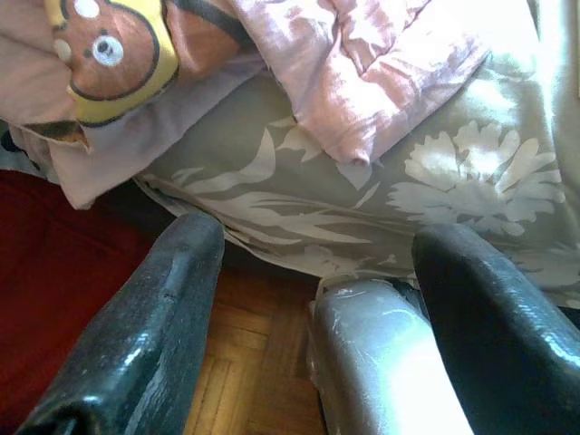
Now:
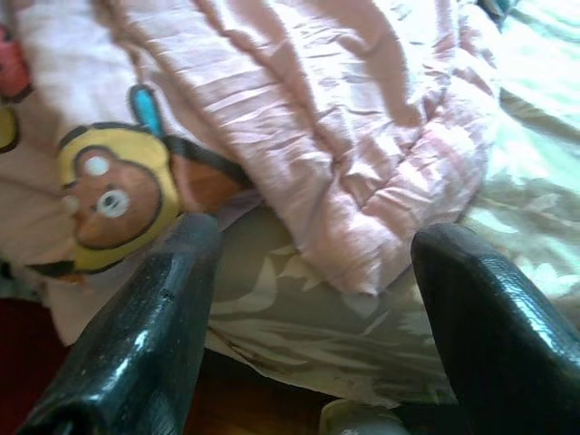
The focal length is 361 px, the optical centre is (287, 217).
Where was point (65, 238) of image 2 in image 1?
[63, 97]
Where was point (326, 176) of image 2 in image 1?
[328, 38]
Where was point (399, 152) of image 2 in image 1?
[405, 17]
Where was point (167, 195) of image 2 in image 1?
[162, 48]
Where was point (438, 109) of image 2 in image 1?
out of view
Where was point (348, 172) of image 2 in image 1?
[351, 35]
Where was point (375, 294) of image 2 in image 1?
[368, 161]
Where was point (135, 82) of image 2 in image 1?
out of view
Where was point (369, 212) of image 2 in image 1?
[369, 79]
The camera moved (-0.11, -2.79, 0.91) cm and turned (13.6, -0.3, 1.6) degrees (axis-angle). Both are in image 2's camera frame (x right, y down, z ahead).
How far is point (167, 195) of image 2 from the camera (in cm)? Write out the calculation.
Same point in image 1: (162, 48)
Lens distortion: small
With the camera's turn undone = (162, 48) rotated by (-13.6, 0.3, -1.6) degrees = (170, 147)
Shift in y = 147 - 195 = -48 px
Pixels from centre = 147 - 217 = -70 px
Depth = (focal length * move down - pixels from centre * move ahead) / shift = (361 * (-2.79) - (-70) * 0.91) / (-48) = (-1007.19 - (-63.7)) / (-48) = -943.49 / (-48) = 19.7 cm
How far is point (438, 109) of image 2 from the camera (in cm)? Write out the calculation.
Same point in image 1: out of view, so can't triangulate
Estimated depth: about 24.2 cm
